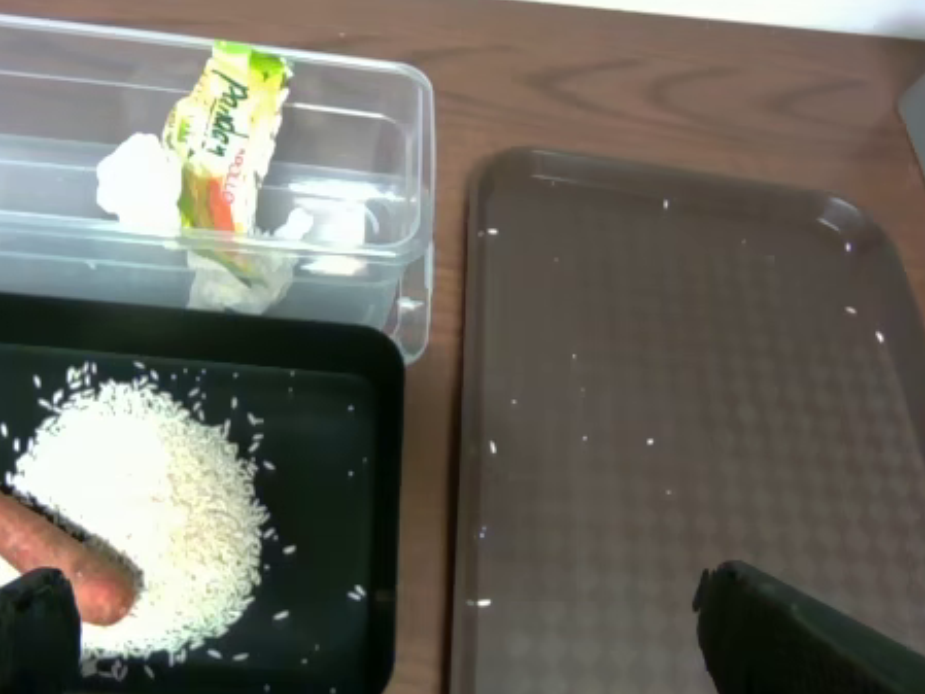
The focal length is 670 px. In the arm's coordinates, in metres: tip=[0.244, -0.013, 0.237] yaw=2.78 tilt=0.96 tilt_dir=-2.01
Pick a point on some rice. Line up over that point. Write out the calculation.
Rice: at (139, 476)
Spot straight below the gripper: (314, 687)
Gap right in the image ≈ -0.096 m
Gap up in the image ≈ 0.097 m
Image right, in the arm's axes = (cos(yaw), sin(yaw)) = (cos(2.78), sin(2.78)) = (-0.935, 0.354)
Image up, in the arm's axes = (-sin(yaw), cos(yaw)) = (-0.354, -0.935)
Move = gap right × image right + gap up × image up = -0.096 × (-0.935, 0.354) + 0.097 × (-0.354, -0.935) = (0.055, -0.125) m
Target = tip + move = (0.244, -0.013) + (0.055, -0.125) = (0.299, -0.138) m
Length of the move = √(0.055² + (-0.125)²) = 0.137 m
Lined up before the move (within 0.02 m)? 0.137 ≥ 0.02, so no
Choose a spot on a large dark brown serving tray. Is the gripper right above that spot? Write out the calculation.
Large dark brown serving tray: at (705, 414)
Spot straight below the gripper: (314, 687)
Gap right in the image ≈ 0.224 m
Gap up in the image ≈ 0.151 m
Image right, in the arm's axes = (cos(yaw), sin(yaw)) = (cos(2.78), sin(2.78)) = (-0.935, 0.354)
Image up, in the arm's axes = (-sin(yaw), cos(yaw)) = (-0.354, -0.935)
Move = gap right × image right + gap up × image up = 0.224 × (-0.935, 0.354) + 0.151 × (-0.354, -0.935) = (-0.263, -0.062) m
Target = tip + move = (0.244, -0.013) + (-0.263, -0.062) = (-0.019, -0.075) m
Length of the move = √((-0.263)² + (-0.062)²) = 0.270 m
Lined up (within 0.02 m)? 0.270 ≥ 0.02, so no
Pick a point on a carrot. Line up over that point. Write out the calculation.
Carrot: at (15, 530)
Spot straight below the gripper: (314, 687)
Gap right in the image ≈ -0.142 m
Gap up in the image ≈ 0.063 m
Image right, in the arm's axes = (cos(yaw), sin(yaw)) = (cos(2.78), sin(2.78)) = (-0.935, 0.354)
Image up, in the arm's axes = (-sin(yaw), cos(yaw)) = (-0.354, -0.935)
Move = gap right × image right + gap up × image up = -0.142 × (-0.935, 0.354) + 0.063 × (-0.354, -0.935) = (0.110, -0.109) m
Target = tip + move = (0.244, -0.013) + (0.110, -0.109) = (0.354, -0.122) m
Length of the move = √(0.110² + (-0.109)²) = 0.155 m
Lined up before the move (within 0.02 m)? 0.155 ≥ 0.02, so no
